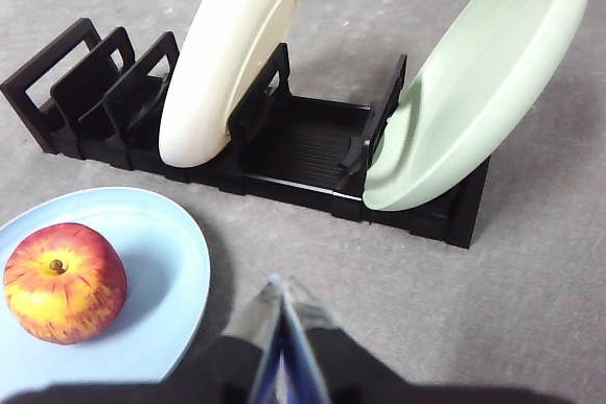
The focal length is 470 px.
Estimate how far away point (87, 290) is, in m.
0.28
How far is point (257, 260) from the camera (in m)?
0.35
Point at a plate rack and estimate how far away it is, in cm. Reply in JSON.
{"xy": [296, 156], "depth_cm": 41.3}
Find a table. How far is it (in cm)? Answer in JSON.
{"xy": [527, 296], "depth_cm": 30.2}
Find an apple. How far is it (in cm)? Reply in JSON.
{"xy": [64, 283], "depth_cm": 28.1}
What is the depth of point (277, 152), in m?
0.42
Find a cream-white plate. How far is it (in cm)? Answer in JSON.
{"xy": [228, 55], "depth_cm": 27.5}
